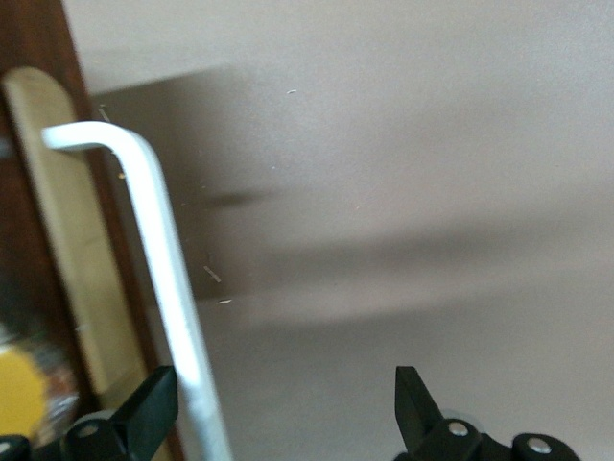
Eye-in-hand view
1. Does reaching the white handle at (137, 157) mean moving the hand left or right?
Left for the white handle at (137, 157).
